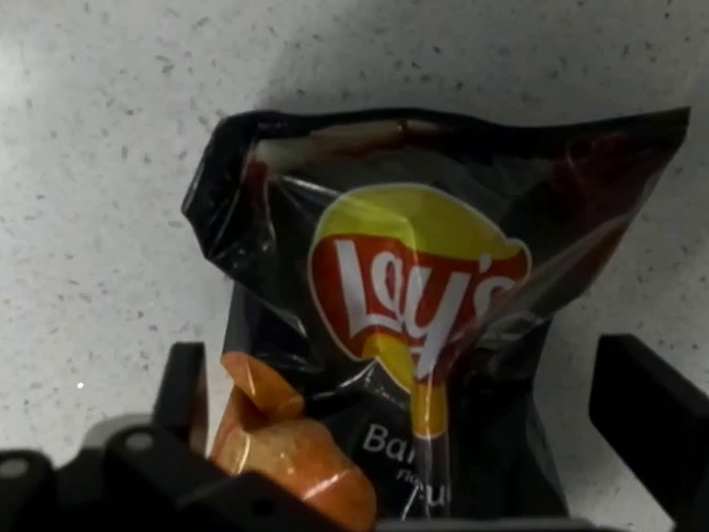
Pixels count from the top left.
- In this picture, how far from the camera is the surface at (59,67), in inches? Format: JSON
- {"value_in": 7.5}
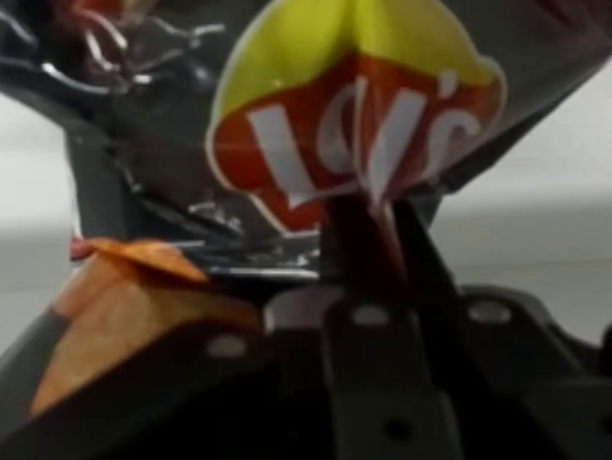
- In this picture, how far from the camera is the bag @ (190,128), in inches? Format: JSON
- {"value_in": 6.0}
